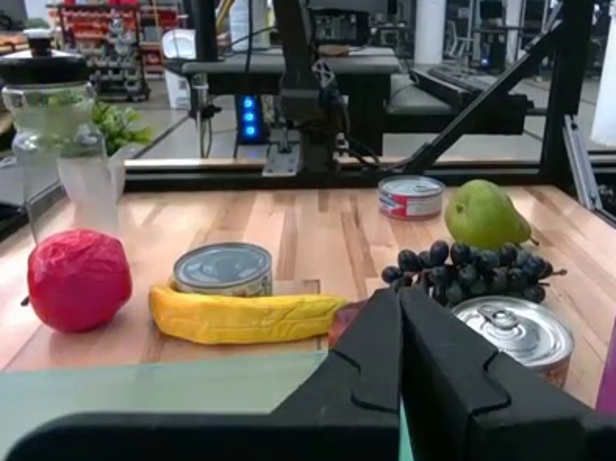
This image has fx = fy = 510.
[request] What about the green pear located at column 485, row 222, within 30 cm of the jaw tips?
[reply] No.
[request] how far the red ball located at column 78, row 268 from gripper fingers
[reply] 34.8 cm.
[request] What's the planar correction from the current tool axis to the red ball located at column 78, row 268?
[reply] Left by 21.9 cm, down by 10.9 cm.
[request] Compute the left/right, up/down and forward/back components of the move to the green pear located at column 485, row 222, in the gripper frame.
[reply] Right by 12.5 cm, down by 12.7 cm, forward by 39.6 cm.
